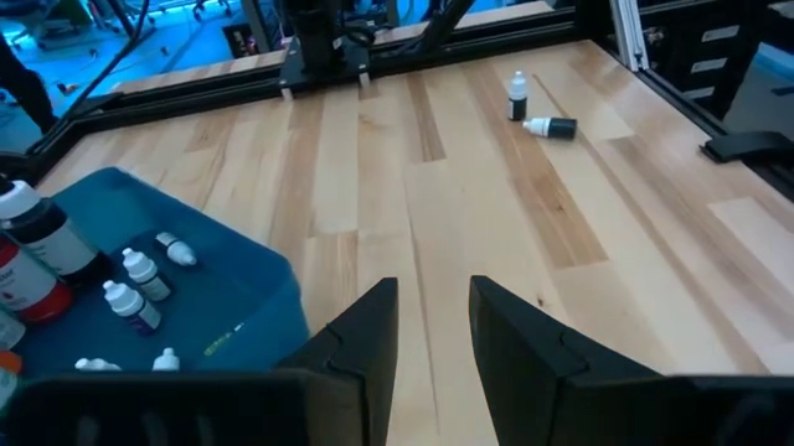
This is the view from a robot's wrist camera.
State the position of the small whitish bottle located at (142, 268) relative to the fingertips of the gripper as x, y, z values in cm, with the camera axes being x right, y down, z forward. (-20.2, 1.2, 18.7)
